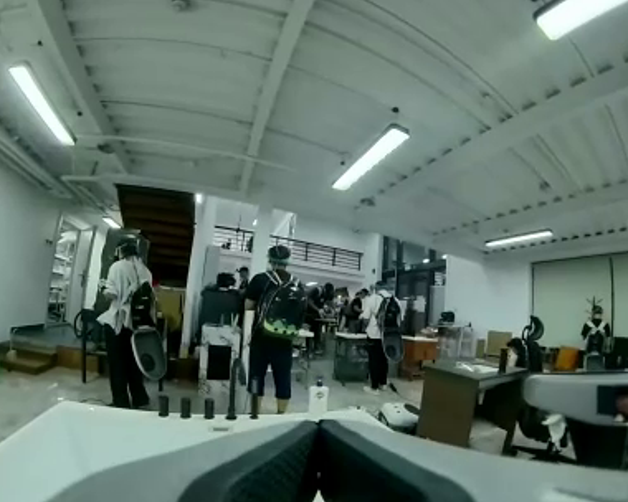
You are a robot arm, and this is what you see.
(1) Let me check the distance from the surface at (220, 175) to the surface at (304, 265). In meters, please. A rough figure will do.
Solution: 2.04 meters
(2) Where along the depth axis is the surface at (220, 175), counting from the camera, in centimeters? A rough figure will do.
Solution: 334 centimeters
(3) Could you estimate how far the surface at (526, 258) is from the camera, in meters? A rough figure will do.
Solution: 4.25 meters
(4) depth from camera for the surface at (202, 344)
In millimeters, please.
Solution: 2545 millimeters
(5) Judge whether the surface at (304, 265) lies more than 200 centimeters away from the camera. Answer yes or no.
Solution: Yes
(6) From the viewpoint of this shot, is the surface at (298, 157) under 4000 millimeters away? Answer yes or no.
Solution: Yes
